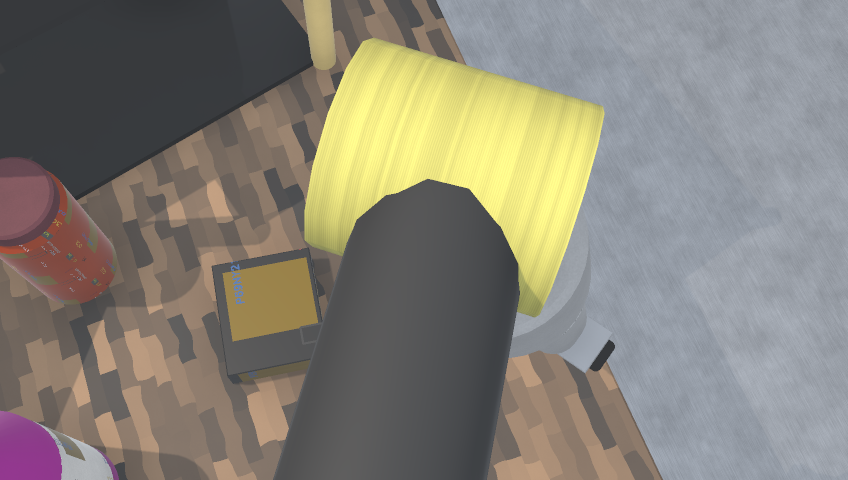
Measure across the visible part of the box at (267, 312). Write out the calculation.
Real span ~ 8.7 cm
Endpoints: (258, 257), (279, 373)
Apparent span = sqrt((279 - 258)**2 + (373 - 257)**2) = 118 px
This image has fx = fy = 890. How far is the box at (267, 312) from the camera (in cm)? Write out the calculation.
Distance = focal length * real span / apparent span = 890 * 8.7 / 118 = 65.6 cm
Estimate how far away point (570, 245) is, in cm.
31.8
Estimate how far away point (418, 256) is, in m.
0.215
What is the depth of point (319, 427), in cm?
19.5
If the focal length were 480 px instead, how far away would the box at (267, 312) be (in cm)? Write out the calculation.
Distance = focal length * real span / apparent span = 480 * 8.7 / 118 = 35.4 cm
